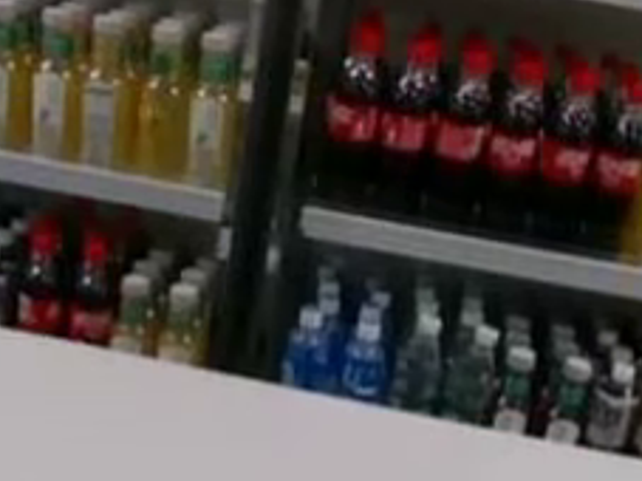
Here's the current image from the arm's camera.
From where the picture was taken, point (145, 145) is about 129.7 centimeters away.
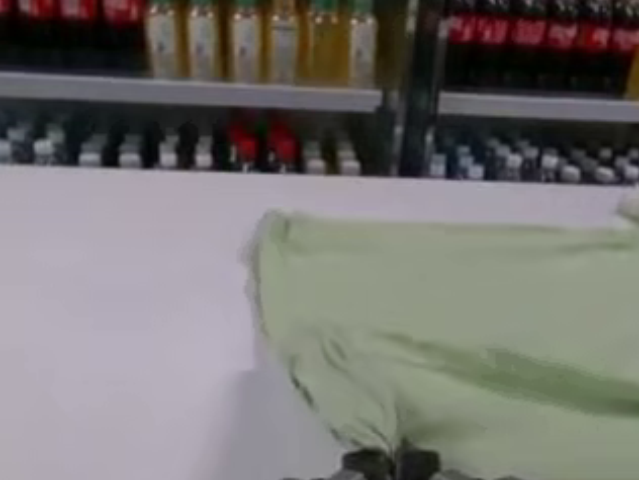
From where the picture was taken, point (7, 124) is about 141.2 centimeters away.
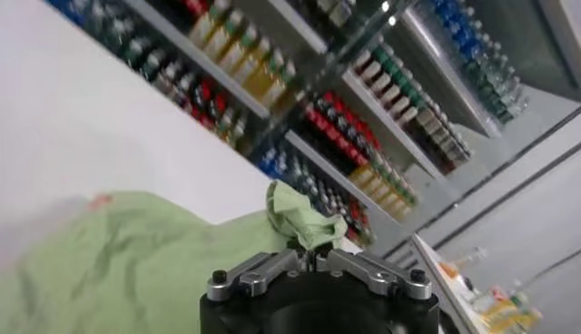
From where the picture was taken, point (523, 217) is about 254.5 centimeters away.
